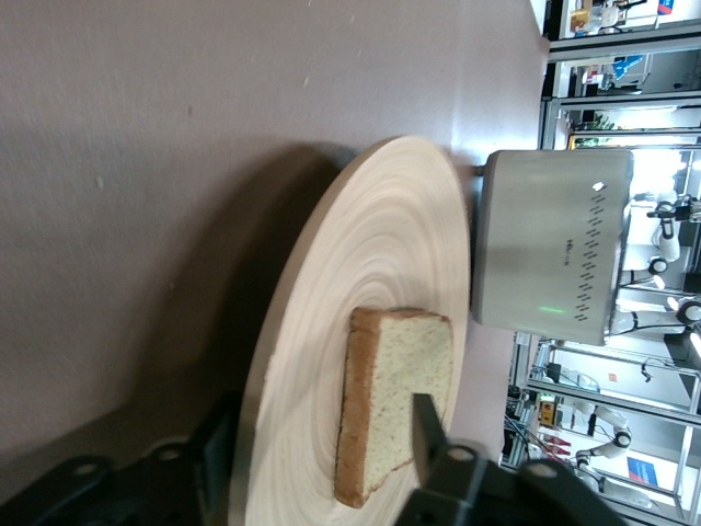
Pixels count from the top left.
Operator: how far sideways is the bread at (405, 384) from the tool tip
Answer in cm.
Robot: 4.2 cm right
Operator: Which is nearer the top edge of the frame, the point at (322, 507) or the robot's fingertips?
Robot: the robot's fingertips
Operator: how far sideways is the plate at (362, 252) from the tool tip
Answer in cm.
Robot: 1.4 cm right
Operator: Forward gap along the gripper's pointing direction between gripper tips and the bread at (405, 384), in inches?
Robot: about 3.8 in
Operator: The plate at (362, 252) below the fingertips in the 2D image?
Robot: no
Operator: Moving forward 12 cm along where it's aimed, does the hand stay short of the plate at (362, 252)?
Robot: no
